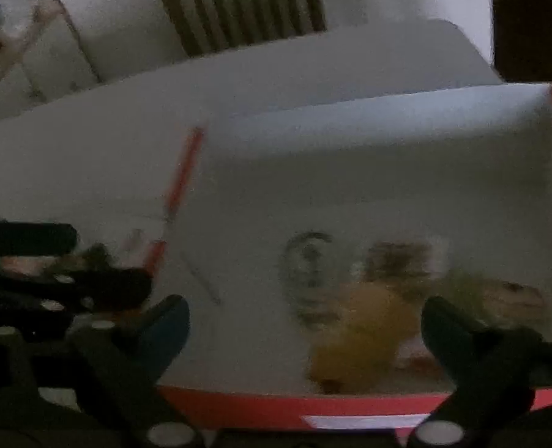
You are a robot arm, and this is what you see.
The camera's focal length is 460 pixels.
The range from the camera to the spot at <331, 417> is 0.211 meters.
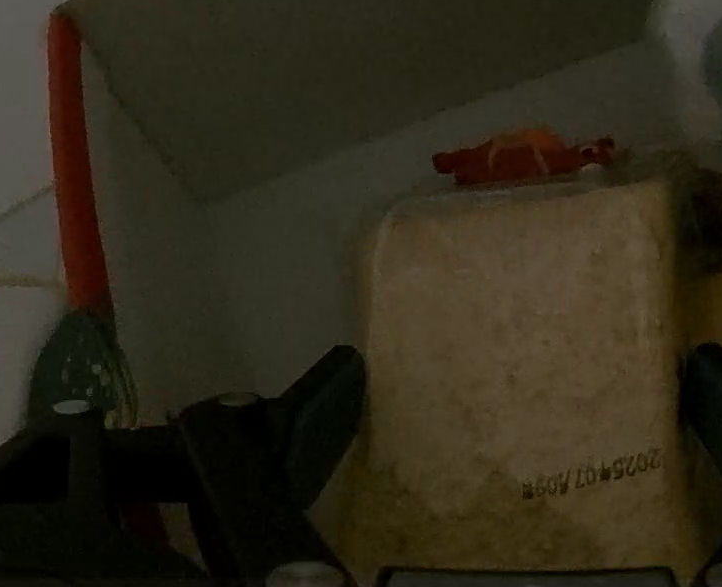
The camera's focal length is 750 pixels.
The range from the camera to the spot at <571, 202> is 0.144 meters.
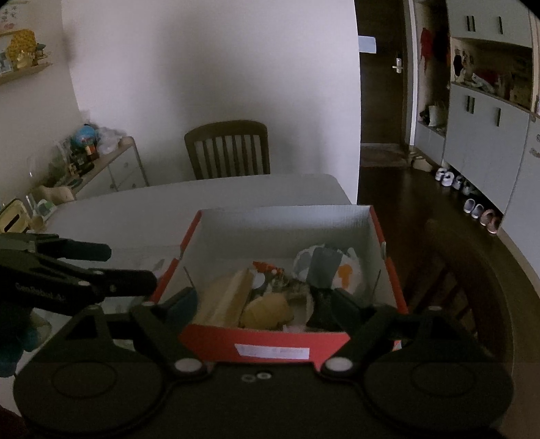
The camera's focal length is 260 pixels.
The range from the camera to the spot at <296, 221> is 0.400 meters.
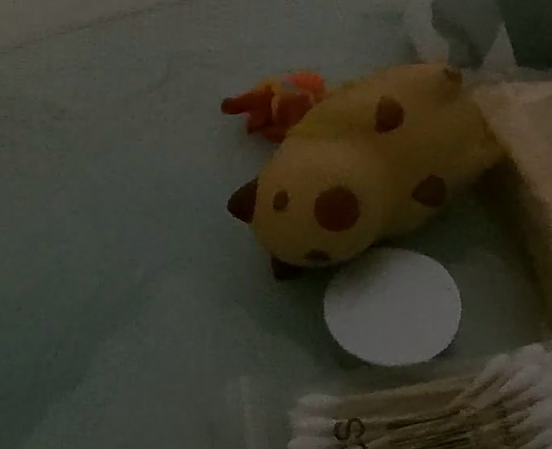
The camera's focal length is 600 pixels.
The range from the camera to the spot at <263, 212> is 0.176 meters.
